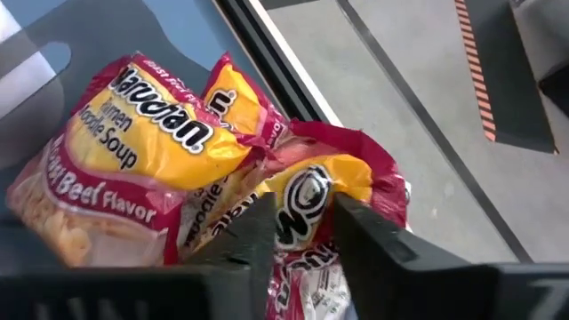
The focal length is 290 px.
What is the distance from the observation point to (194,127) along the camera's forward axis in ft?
0.379

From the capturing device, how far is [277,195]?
0.104m

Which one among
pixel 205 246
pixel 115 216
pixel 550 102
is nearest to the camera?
pixel 205 246

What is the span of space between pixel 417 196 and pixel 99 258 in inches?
52.25

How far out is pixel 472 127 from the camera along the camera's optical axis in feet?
4.940

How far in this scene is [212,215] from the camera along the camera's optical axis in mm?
124

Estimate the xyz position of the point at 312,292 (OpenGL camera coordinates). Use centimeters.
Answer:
(1.1, -4.7, -10.3)

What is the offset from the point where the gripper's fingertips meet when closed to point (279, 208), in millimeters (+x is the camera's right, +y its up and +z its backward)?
(-12, 2, 7)

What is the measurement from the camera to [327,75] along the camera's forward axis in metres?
1.357

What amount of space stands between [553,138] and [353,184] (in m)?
2.135

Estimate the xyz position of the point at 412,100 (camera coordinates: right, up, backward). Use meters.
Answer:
(0.647, 0.303, -1.459)

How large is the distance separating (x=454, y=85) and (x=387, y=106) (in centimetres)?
50.4

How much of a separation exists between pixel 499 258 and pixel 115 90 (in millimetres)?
1583

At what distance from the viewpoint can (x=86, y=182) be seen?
11.4cm

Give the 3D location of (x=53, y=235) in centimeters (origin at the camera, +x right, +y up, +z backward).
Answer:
(-8.8, -2.8, -11.1)

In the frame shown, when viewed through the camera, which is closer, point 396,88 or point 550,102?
point 396,88

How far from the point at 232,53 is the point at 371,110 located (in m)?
1.202

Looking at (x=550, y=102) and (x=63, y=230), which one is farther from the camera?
(x=550, y=102)

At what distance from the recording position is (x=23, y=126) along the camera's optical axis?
0.180 metres

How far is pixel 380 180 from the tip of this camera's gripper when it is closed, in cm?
2.7

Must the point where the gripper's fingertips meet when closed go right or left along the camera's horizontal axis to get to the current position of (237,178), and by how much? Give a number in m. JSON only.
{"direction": "left", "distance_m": 0.029}

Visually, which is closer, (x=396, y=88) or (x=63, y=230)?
(x=63, y=230)

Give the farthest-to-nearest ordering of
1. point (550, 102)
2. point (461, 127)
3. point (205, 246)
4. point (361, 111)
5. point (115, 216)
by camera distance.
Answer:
point (550, 102), point (461, 127), point (361, 111), point (115, 216), point (205, 246)

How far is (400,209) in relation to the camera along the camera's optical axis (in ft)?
0.321

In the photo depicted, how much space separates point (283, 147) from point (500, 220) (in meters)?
1.600

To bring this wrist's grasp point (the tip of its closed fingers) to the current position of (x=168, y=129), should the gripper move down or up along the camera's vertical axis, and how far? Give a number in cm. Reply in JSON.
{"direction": "up", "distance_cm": 3.1}

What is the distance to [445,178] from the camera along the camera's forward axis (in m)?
1.335
